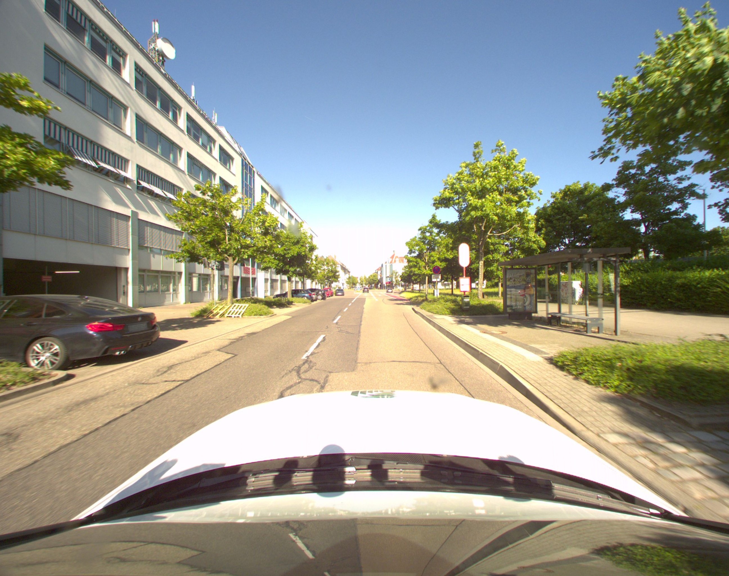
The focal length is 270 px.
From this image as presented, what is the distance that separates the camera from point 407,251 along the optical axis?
26.3m

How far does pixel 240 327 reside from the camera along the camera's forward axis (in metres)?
10.9

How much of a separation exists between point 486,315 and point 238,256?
14.0 m

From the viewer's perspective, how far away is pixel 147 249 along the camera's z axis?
20.1 m

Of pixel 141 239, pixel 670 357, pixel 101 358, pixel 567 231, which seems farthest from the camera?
pixel 567 231

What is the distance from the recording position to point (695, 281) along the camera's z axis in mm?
11263

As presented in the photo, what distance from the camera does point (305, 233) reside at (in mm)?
27854

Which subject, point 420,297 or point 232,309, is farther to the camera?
point 420,297

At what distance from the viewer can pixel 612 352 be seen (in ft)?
13.3

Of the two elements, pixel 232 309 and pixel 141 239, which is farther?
pixel 141 239

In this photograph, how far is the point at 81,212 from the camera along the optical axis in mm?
15355

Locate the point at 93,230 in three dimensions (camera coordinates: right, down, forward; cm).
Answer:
(-1626, -324, 1604)

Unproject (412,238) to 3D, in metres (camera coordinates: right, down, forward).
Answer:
(4.47, -4.87, 28.35)

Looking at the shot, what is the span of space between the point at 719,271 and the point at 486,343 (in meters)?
12.8

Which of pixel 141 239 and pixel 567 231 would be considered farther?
pixel 567 231

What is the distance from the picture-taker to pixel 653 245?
709 inches

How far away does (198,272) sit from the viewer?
2629 cm

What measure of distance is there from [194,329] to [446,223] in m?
14.7

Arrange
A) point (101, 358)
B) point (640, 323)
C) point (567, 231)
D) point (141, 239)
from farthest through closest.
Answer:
point (567, 231)
point (141, 239)
point (640, 323)
point (101, 358)

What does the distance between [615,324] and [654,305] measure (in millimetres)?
6912

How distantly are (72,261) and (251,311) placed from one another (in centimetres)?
1031

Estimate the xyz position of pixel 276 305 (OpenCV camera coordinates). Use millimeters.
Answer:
(-7667, 1572, 22334)

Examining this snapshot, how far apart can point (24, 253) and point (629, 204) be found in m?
34.7
